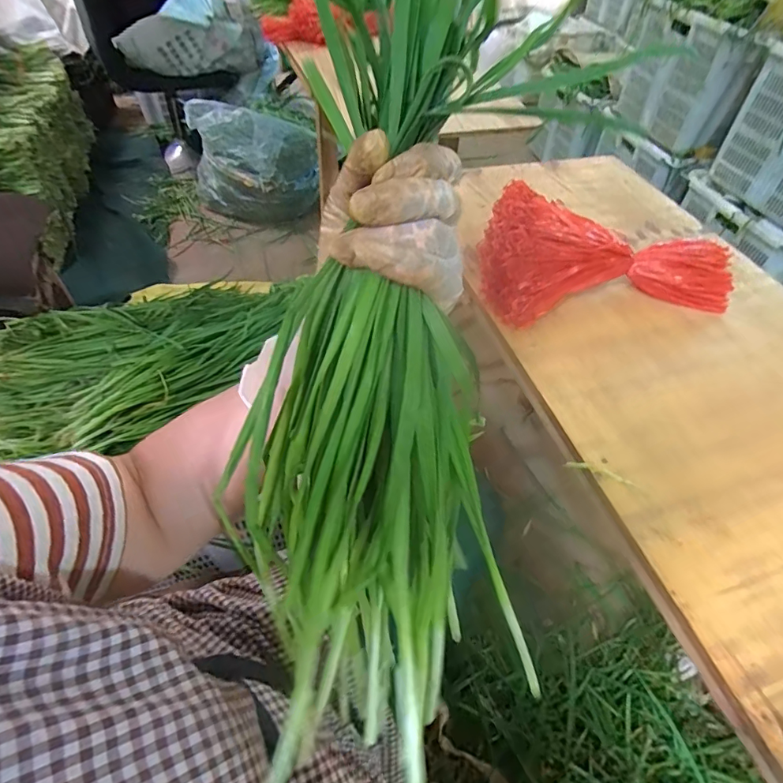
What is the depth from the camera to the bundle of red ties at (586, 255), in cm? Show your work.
Opposite edges: (482, 237), (723, 313)
Physical size across the line of sight ≈ 33.2 cm
Size in the image = √((723 - 482)² + (313 - 237)²) = 253 px
Focal length ≈ 470 px
Distance from the camera = focal length · physical size / size in the image = 470 · 33.2 / 253 = 61.7 cm
